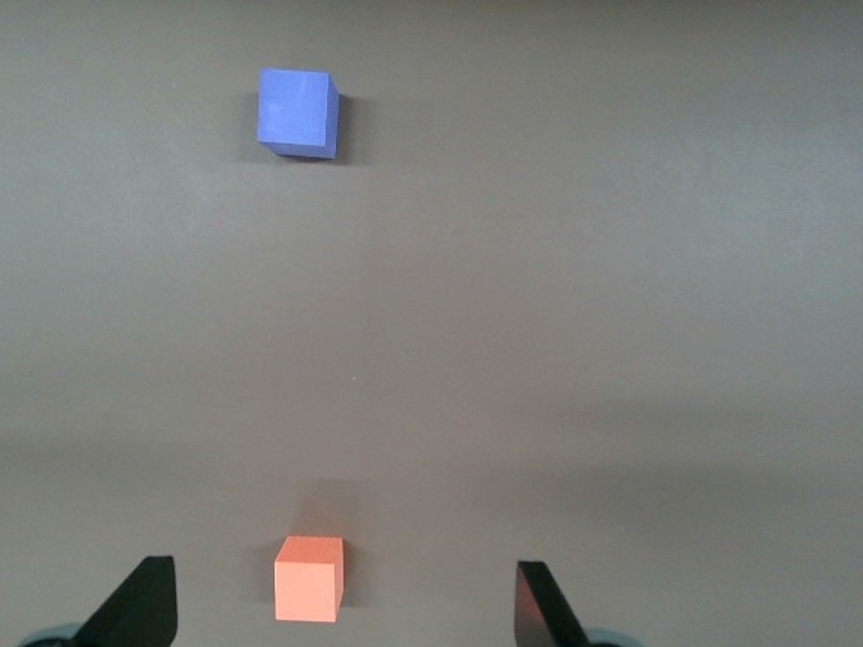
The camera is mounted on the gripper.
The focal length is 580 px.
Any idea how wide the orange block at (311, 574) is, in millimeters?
66 mm
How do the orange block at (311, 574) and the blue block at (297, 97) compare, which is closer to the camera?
the blue block
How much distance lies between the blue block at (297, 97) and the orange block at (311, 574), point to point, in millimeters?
441 mm
